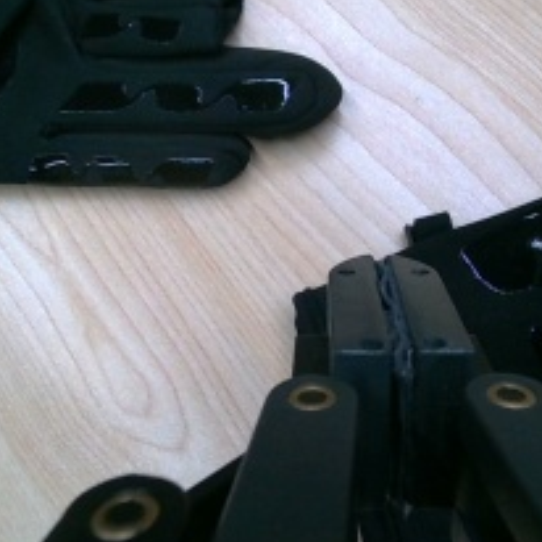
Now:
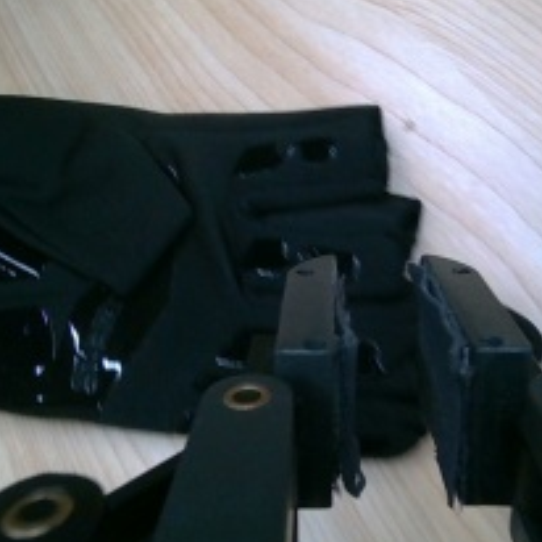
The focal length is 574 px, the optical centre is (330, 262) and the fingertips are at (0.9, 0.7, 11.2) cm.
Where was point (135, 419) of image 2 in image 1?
out of view
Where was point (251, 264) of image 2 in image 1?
[89, 34]
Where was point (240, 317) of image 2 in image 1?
[81, 75]
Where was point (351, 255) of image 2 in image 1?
[179, 22]
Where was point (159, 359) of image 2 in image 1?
[7, 116]
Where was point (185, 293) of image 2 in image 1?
[29, 63]
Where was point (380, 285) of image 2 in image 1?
[202, 43]
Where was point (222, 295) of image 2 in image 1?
[63, 60]
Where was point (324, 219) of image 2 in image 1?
out of view
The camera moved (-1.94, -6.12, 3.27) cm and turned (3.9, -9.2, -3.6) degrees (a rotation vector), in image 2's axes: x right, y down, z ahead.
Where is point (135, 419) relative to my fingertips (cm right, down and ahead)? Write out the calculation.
Same point in image 1: out of view, so can't triangulate
Depth ≈ 14.6 cm
Right of the camera = (x − centre x) × depth / focal length = (135 − 330) × 14.6 / 574 = -5.0 cm
Down from the camera = (y − centre y) × depth / focal length = (419 − 262) × 14.6 / 574 = 4.0 cm
From the fingertips = (right, down, depth) − fingertips = (-5.0, 4.0, 14.6) − (0.9, 0.7, 11.2) = (-5.9, 3.3, 3.4) cm
Between the fingers? no
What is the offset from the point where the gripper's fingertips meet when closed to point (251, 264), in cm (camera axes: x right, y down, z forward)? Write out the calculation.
Same point in image 1: (89, 34)
Lens distortion: small
With the camera's turn undone = (89, 34) rotated by (-3.9, 9.2, 3.6) degrees = (208, 77)
Shift in y = 77 − 264 = -187 px
Pixels from centre = 77 − 262 = -185 px
Depth = (focal length × move down − pixels from centre × move ahead) / shift = (574 × (-6.12) − (-185) × 3.27) / (-187) = (-3512.88 − (-604.95)) / (-187) = -2907.93 / (-187) = 15.6 cm
Right of the camera = (x − centre x) × depth / focal length = (251 − 330) × 15.6 / 574 = -2.1 cm
Down from the camera = (y − centre y) × depth / focal length = (264 − 262) × 15.6 / 574 = 0.1 cm
From the fingertips = (right, down, depth) − fingertips = (-2.1, 0.1, 15.6) − (0.9, 0.7, 11.2) = (-3.0, -0.6, 4.4) cm
Between the fingers? no
